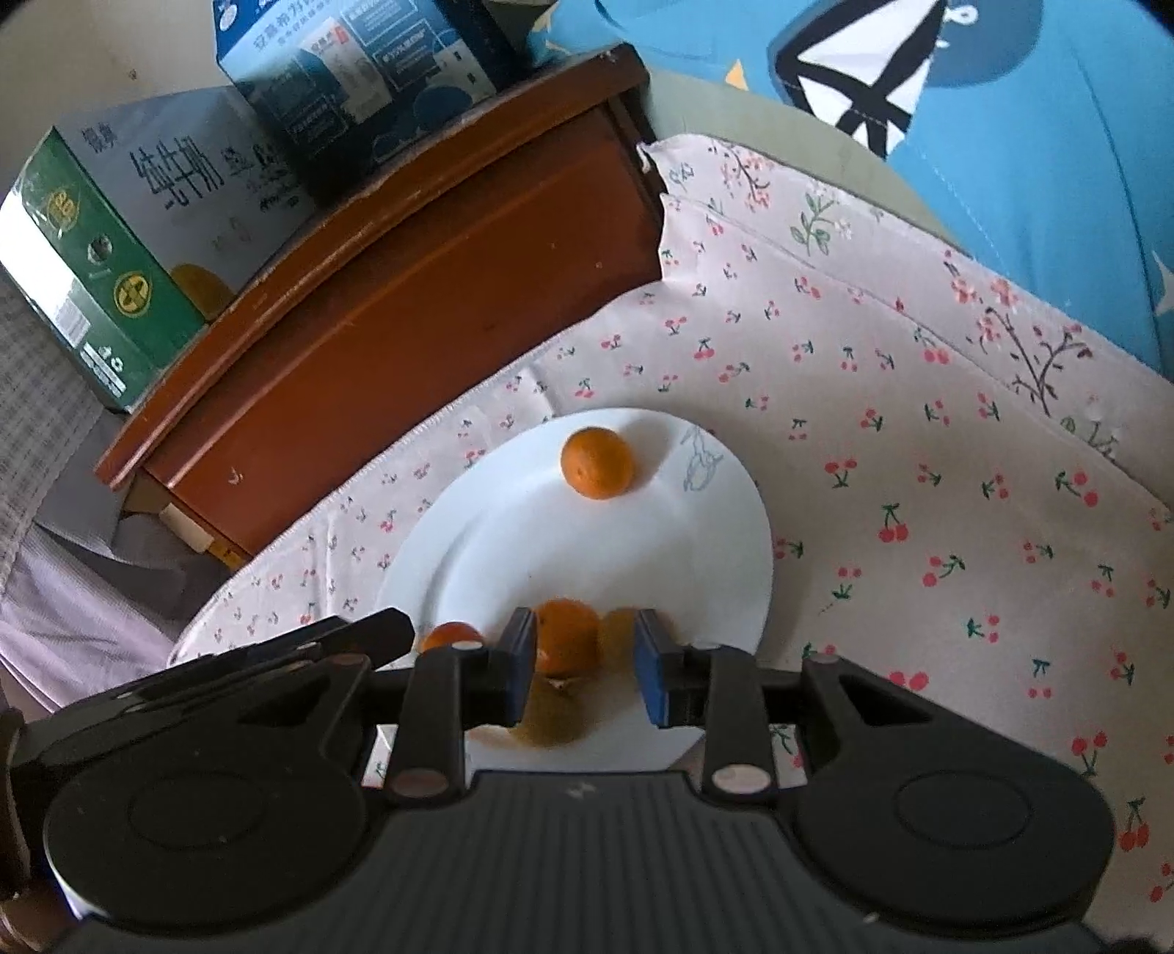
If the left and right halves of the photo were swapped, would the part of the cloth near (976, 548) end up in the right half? no
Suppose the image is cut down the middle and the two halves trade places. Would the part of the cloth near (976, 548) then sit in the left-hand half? yes
